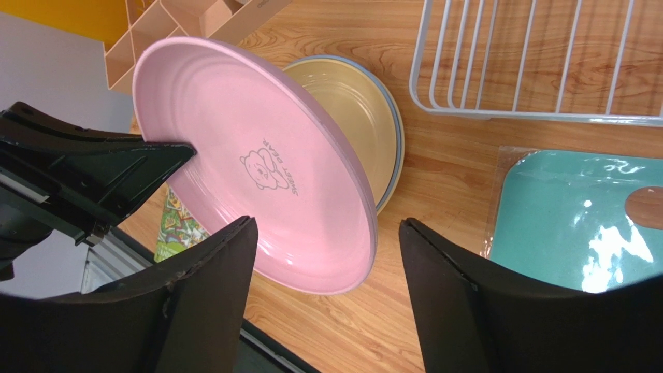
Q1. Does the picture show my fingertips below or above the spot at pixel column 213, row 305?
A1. The fingertips appear above the spot at pixel column 213, row 305 in the picture.

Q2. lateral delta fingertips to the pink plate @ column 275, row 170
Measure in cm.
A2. Should be 3.4cm to the left.

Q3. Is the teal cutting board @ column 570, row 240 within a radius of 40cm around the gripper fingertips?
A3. Yep

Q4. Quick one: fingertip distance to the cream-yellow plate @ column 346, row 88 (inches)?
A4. My estimate: 10.2in.

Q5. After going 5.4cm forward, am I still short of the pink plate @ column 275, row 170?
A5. Yep

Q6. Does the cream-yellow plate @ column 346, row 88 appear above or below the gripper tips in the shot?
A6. In the shot, the cream-yellow plate @ column 346, row 88 is above the gripper tips.

